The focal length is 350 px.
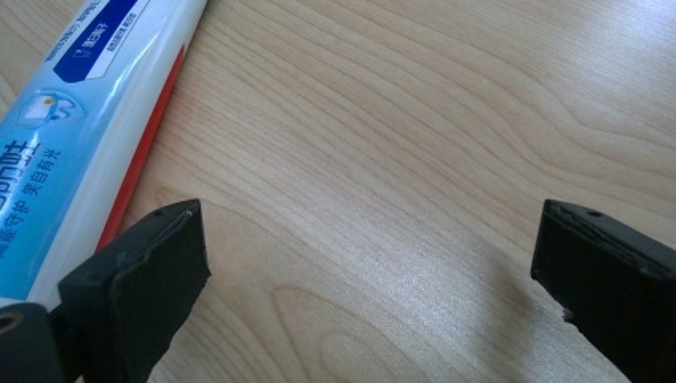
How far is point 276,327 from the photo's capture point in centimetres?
10.2

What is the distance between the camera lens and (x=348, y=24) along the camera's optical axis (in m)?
0.164

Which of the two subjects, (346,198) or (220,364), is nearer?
(220,364)

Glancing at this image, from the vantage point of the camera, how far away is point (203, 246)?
84 mm

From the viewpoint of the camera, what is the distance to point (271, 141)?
134 mm

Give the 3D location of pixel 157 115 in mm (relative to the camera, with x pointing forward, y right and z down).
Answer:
(129, -67, -28)

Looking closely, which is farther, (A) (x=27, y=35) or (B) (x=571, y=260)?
(A) (x=27, y=35)

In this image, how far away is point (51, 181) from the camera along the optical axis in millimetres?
91

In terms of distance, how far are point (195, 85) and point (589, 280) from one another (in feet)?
0.499

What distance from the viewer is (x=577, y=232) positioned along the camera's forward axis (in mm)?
73

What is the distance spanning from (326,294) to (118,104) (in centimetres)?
9.0

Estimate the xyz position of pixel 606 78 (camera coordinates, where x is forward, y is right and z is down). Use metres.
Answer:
(0.143, 0.112, -0.047)

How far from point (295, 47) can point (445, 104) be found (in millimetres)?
72

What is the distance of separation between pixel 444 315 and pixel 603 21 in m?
0.158

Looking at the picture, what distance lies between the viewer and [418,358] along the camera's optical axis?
9.7 cm

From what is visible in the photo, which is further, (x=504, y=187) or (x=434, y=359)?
(x=504, y=187)

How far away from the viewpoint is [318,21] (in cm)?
16.6

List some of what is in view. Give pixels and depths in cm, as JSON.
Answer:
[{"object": "tube", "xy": [72, 150], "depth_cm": 9.7}]
